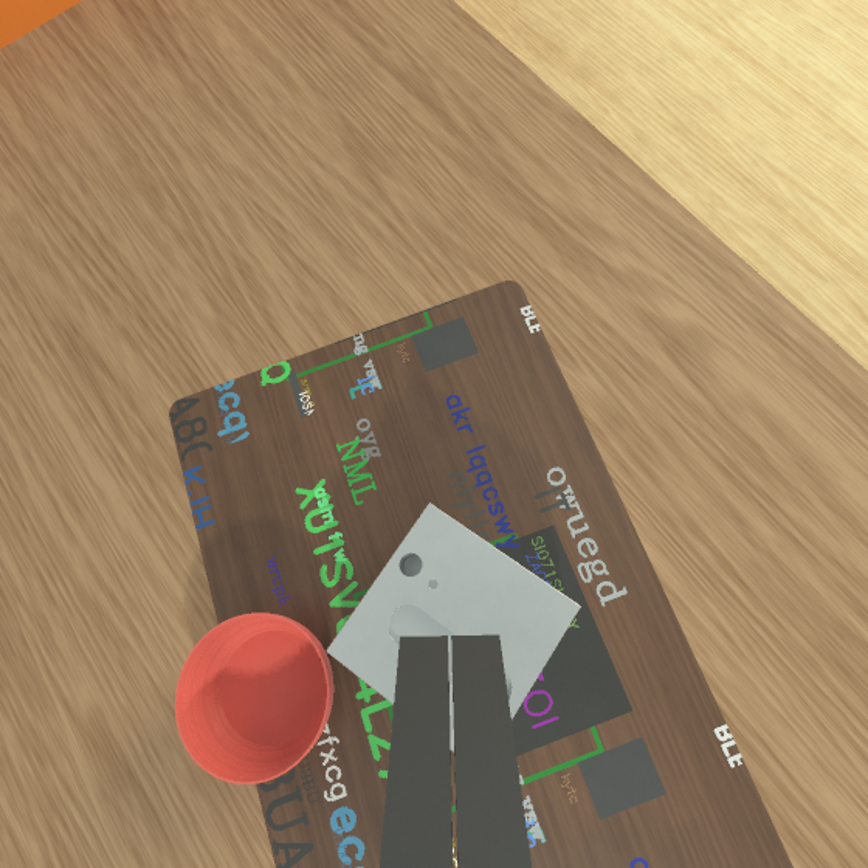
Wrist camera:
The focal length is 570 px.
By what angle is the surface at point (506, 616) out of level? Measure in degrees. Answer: 0
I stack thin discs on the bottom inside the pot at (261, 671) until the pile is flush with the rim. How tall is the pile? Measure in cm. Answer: 4.0
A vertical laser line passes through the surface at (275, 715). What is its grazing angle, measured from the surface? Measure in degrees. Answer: 90
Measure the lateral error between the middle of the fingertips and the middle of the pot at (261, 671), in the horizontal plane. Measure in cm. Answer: 14.8
